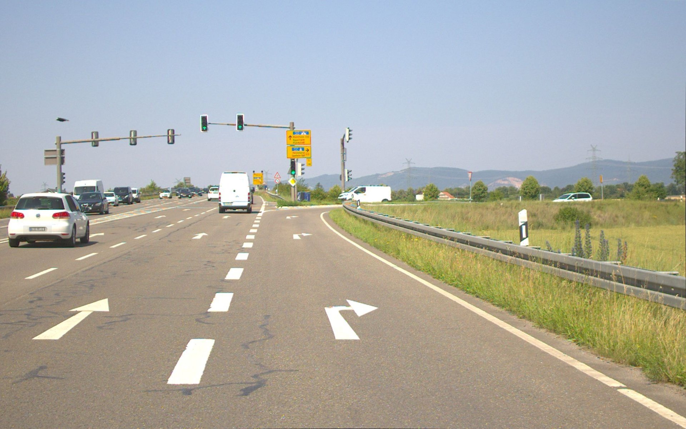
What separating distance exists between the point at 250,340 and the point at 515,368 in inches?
120

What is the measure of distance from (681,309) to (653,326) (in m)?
0.42

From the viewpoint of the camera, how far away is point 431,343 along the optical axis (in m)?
12.8

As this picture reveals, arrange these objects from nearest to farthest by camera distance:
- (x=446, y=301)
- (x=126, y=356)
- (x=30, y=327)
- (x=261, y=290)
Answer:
(x=126, y=356) < (x=30, y=327) < (x=446, y=301) < (x=261, y=290)

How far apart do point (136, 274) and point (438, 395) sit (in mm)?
13862

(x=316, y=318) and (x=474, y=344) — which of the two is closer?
(x=474, y=344)

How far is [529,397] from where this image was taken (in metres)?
9.30

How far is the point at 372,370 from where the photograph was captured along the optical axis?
10.6 m

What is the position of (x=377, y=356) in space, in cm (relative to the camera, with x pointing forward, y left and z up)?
(1161, -35, -138)

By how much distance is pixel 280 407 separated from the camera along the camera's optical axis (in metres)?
8.88

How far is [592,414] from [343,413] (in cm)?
176

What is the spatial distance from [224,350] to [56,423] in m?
3.80

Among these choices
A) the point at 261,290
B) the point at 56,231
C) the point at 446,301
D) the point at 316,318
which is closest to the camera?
the point at 316,318

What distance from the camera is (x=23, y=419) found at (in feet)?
27.2

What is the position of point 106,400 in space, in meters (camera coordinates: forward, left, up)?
(9.05, 1.73, -1.40)

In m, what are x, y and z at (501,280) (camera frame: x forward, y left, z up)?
(18.07, -2.37, -1.03)

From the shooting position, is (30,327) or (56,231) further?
(56,231)

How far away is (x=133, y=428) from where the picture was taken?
8.03 m

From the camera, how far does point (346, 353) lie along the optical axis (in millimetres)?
11745

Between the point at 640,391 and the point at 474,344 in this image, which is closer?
the point at 640,391

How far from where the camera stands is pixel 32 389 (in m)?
9.62

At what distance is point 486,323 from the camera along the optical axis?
1472 centimetres

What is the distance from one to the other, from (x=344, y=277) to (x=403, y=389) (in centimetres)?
1242
